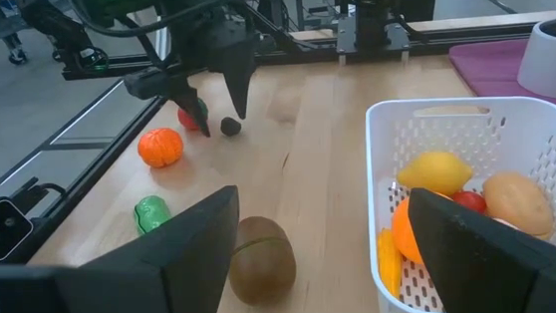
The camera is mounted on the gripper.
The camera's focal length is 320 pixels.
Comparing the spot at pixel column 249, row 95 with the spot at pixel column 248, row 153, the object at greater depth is the spot at pixel column 249, row 95.
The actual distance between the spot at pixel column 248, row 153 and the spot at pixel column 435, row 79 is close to 30.7 centimeters.
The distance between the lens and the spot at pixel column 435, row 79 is 47.8 centimeters.
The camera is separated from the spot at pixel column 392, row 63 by 54.3 centimeters.
